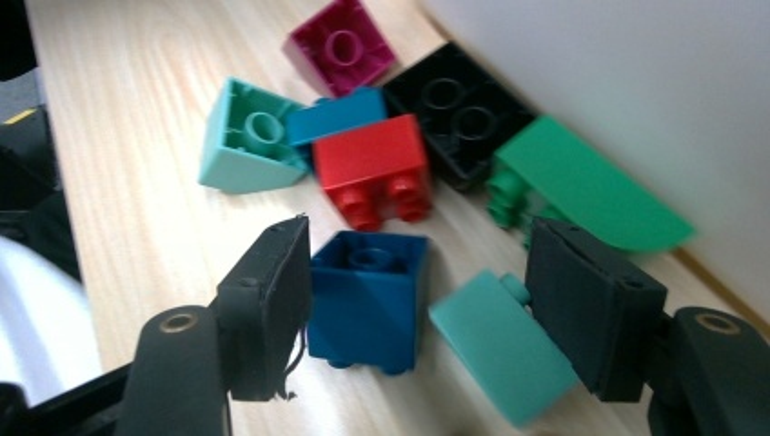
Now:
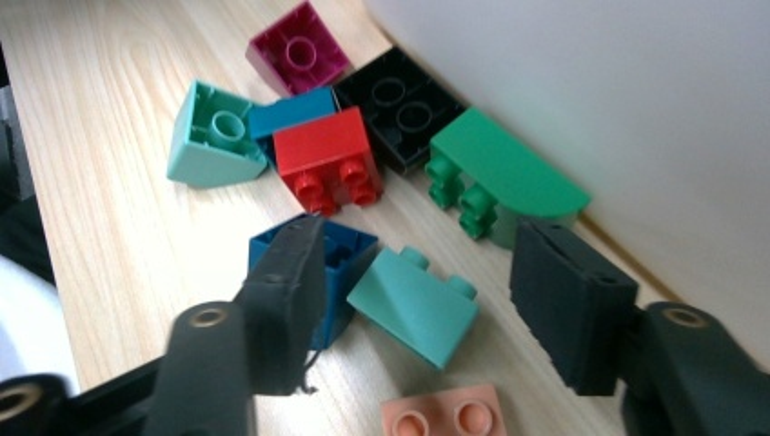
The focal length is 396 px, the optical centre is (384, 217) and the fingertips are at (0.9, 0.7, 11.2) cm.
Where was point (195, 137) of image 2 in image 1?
[229, 141]
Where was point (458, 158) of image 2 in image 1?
[528, 175]
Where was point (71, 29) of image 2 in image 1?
[101, 19]
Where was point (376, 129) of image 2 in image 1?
[430, 137]
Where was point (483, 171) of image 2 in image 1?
[558, 190]
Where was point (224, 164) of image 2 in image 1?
[259, 169]
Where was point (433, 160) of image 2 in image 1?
[497, 176]
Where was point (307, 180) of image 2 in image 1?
[354, 196]
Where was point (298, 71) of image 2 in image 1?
[340, 67]
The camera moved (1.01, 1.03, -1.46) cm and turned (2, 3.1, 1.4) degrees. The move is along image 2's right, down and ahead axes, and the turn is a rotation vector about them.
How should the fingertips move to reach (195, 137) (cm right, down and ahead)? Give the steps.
Same point in image 1: (229, 141)
Lens distortion: small
Without the rotation = (229, 141) rotated by (-2, -3.1, -1.4) degrees = (203, 158)
Disparity in y = 158 - 137 = 21 px
Pixels from centre = 158 - 217 = -59 px
Depth = (focal length * move down - pixels from centre * move ahead) / disparity = (396 * 1.03 - (-59) * (-1.46)) / 21 = (407.88 - 86.14) / 21 = 321.74 / 21 = 15.3 cm
Right of the camera = (x - centre x) * depth / focal length = (195 - 384) * 15.3 / 396 = -7.3 cm
Down from the camera = (y - centre y) * depth / focal length = (137 - 217) * 15.3 / 396 = -3.1 cm
Offset = (right, down, depth) - fingertips = (-7.3, -3.1, 15.3) - (0.9, 0.7, 11.2) = (-8.2, -3.8, 4.1) cm
Between the fingers? no
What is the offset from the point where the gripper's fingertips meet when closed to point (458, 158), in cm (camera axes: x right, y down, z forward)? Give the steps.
Same point in image 1: (528, 175)
Lens distortion: small
Without the rotation = (528, 175) rotated by (-2, -3.1, -1.4) degrees = (503, 186)
Disparity in x = 503 - 458 = 45 px
Pixels from centre = 503 - 384 = 119 px
Depth = (focal length * move right - pixels from centre * move ahead) / disparity = (396 * 1.01 - 119 * (-1.46)) / 45 = (399.96 - (-173.74)) / 45 = 573.7 / 45 = 12.7 cm
Right of the camera = (x - centre x) * depth / focal length = (458 - 384) * 12.7 / 396 = 2.4 cm
Down from the camera = (y - centre y) * depth / focal length = (158 - 217) * 12.7 / 396 = -1.9 cm
Offset = (right, down, depth) - fingertips = (2.4, -1.9, 12.7) - (0.9, 0.7, 11.2) = (1.5, -2.6, 1.5) cm
Between the fingers? no
